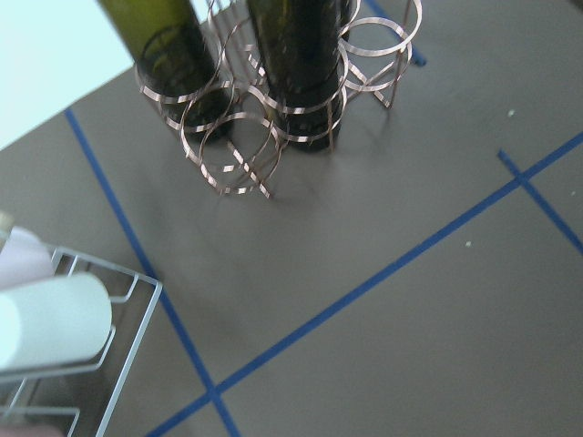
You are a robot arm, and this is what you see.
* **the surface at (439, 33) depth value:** 52.9 cm
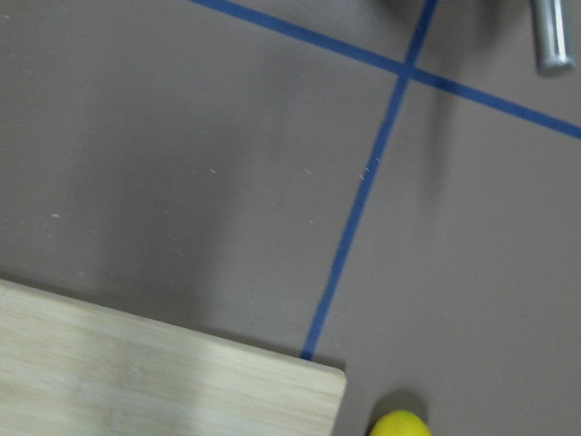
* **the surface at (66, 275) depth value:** 34.2 cm
